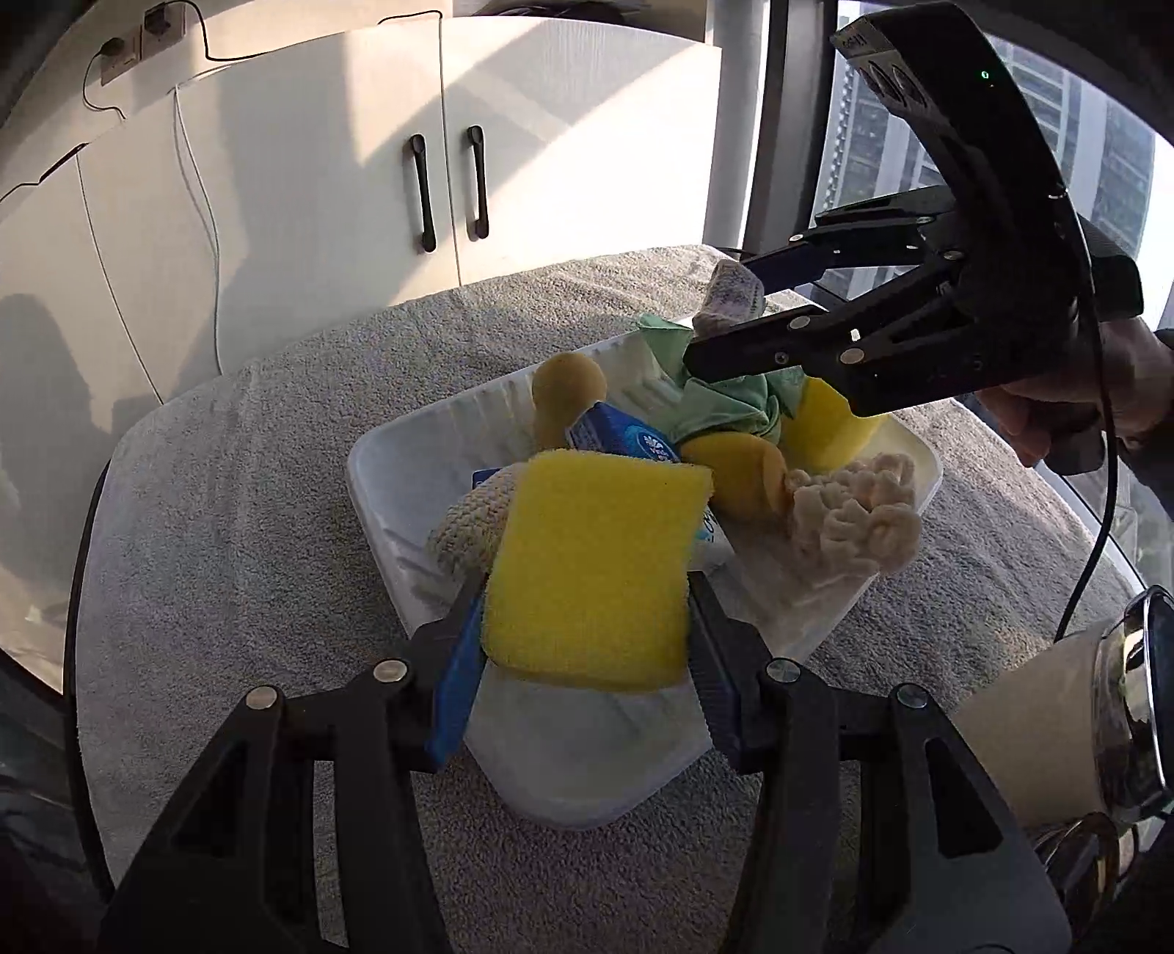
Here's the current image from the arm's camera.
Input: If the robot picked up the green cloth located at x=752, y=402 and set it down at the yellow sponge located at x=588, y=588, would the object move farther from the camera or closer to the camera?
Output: closer
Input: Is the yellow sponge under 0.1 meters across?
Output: Yes.
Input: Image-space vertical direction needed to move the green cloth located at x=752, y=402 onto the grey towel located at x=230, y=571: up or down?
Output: down
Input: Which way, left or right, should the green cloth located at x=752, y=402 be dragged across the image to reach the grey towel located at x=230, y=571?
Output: left
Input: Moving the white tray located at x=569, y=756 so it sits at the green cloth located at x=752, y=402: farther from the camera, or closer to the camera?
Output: farther
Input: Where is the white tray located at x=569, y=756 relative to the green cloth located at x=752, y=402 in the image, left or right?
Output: left
